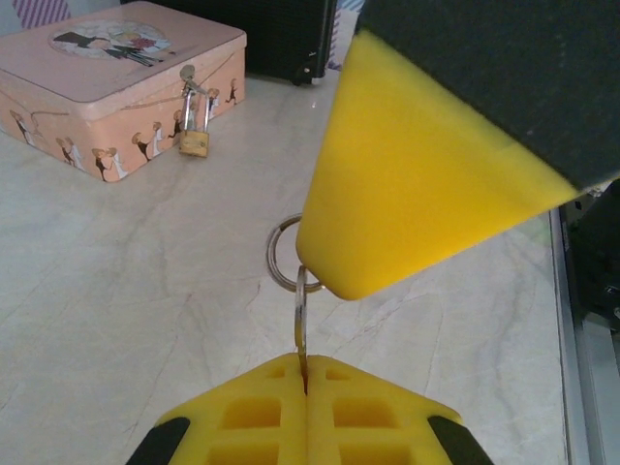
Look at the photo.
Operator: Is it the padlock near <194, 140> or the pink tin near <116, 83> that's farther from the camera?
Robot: The padlock.
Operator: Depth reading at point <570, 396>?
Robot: The depth is 26.8 centimeters.
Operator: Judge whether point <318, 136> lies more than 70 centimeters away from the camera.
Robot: no
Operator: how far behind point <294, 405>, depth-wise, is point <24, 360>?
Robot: Roughly 18.1 centimeters farther from the camera.
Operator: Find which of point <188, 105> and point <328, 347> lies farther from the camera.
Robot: Point <188, 105> sits farther back.
